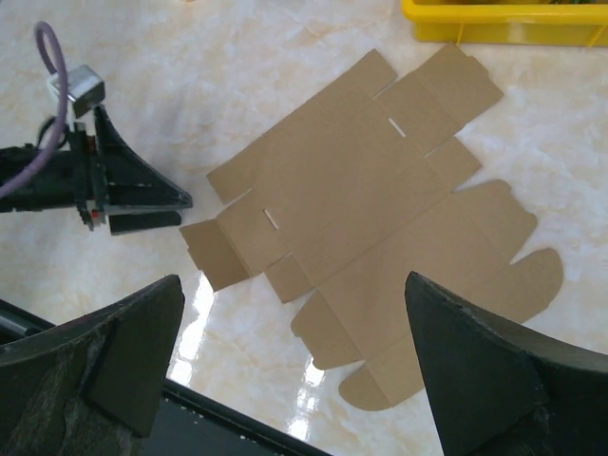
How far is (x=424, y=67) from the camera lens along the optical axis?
41.9cm

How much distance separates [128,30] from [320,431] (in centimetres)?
59.0

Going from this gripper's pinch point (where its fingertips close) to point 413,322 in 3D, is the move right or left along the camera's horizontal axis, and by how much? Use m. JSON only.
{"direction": "right", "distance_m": 0.045}

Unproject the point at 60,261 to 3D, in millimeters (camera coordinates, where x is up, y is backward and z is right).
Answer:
(-41, -497, -329)

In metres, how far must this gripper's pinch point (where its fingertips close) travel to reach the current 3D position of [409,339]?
0.27

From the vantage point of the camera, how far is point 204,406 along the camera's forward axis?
0.41 metres

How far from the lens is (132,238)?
1.557ft

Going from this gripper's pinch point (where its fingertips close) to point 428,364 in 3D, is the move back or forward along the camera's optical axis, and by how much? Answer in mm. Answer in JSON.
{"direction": "back", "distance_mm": 26}

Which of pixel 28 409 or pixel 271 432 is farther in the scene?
pixel 271 432

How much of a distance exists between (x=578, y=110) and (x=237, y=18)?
1.376 ft

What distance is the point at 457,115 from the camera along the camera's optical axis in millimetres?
401

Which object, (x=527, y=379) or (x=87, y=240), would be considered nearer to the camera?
(x=527, y=379)

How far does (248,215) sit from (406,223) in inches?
7.09

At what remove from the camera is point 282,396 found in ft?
1.30

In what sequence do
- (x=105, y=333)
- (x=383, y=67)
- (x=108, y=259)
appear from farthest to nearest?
(x=108, y=259) → (x=383, y=67) → (x=105, y=333)

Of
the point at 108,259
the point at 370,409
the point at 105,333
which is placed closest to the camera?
the point at 105,333

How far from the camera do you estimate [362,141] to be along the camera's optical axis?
422mm

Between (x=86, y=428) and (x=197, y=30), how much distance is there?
54.2 centimetres

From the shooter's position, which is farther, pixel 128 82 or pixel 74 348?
pixel 128 82

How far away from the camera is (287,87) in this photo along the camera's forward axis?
45.7 cm

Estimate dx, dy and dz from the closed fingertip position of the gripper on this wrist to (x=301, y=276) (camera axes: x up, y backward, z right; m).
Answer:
(-0.030, -0.263, 0.001)

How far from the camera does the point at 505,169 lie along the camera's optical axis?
14.93 inches

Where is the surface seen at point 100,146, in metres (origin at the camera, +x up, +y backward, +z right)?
(0.075, -0.330, -0.182)

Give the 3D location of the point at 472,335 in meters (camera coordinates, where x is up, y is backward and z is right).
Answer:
(-0.026, -0.093, 0.042)

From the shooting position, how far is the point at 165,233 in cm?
46.5

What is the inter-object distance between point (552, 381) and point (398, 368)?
1.087 ft

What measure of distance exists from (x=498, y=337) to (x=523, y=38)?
16.36 inches
